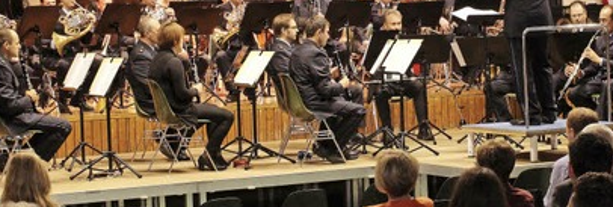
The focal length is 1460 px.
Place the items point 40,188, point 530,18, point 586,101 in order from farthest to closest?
point 586,101 → point 530,18 → point 40,188

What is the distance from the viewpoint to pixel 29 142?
37.3 ft

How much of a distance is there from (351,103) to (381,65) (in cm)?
44

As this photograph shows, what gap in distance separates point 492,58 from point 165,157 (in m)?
3.00

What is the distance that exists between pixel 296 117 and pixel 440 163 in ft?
3.96

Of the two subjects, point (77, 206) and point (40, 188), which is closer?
point (40, 188)

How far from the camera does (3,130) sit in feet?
35.6

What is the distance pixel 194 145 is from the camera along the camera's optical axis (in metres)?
13.4

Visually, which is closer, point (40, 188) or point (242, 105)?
point (40, 188)

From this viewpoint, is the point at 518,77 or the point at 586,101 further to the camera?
the point at 586,101

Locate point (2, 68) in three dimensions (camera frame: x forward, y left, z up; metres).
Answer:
(10.88, 2.25, 0.26)

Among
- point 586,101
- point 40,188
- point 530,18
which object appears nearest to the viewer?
point 40,188

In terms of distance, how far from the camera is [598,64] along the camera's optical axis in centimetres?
1293

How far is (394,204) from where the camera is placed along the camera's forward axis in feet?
21.2

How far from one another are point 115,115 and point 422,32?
3292mm

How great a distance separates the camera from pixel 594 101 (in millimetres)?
13237

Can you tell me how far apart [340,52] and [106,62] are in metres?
3.22

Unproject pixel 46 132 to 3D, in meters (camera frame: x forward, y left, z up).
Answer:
(11.21, 1.98, -0.22)

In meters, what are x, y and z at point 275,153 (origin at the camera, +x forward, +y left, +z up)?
(11.79, 0.25, -0.40)

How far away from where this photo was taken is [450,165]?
11.1 m

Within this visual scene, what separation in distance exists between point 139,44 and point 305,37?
134 cm

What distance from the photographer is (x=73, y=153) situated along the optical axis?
11344 millimetres

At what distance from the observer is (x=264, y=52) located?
11.5m
